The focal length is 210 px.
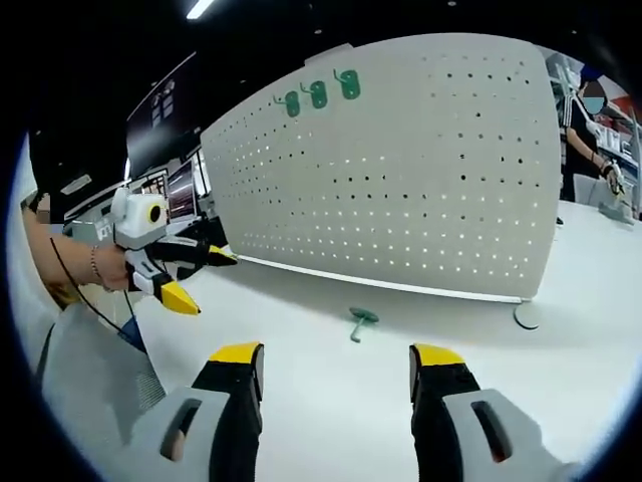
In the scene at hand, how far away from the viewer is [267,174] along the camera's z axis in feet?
1.22

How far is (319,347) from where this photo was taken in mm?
253

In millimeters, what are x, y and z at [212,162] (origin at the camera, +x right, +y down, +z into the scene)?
(-310, -219, 453)

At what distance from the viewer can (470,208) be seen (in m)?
0.22

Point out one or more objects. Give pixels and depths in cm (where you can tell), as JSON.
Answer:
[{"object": "pegboard", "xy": [401, 172], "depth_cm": 25.1}, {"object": "table", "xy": [330, 401], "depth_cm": 18.0}, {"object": "loose hook", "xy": [360, 320], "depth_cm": 27.8}, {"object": "person", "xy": [587, 131]}]

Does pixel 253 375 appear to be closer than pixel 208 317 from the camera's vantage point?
Yes

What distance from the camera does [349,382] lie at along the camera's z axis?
199 mm

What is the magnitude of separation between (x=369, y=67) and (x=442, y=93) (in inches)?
3.92

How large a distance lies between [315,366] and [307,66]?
0.41 metres

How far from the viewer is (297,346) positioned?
0.26 metres

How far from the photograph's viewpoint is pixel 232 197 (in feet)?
1.52

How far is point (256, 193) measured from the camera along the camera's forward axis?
41.2cm

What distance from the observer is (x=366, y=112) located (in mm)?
235

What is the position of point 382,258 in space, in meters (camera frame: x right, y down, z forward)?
(0.079, 0.018, 0.326)

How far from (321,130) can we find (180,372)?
422 millimetres

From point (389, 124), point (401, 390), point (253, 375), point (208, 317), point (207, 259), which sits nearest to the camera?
point (253, 375)

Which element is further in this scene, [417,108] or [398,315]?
[398,315]

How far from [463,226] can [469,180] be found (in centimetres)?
6.1
